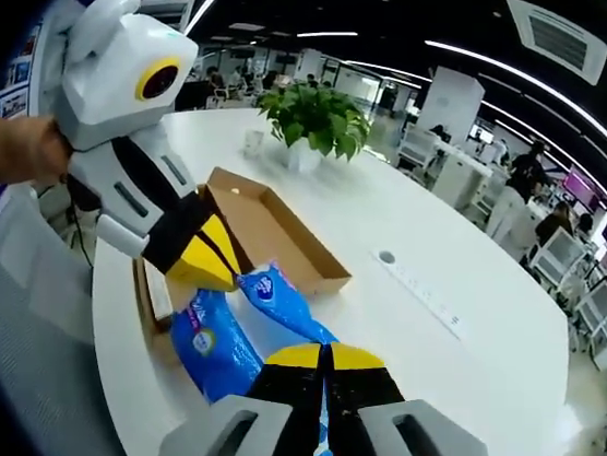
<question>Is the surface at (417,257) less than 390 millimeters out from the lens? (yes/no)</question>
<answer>No.</answer>
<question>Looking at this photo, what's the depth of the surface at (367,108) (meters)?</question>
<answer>~5.38 meters.</answer>
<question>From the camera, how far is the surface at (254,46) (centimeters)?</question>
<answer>~470 centimeters.</answer>
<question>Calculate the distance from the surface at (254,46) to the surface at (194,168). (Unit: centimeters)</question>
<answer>~625 centimeters.</answer>
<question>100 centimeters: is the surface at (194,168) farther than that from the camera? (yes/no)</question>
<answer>No.</answer>
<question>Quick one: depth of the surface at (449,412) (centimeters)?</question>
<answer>~22 centimeters.</answer>
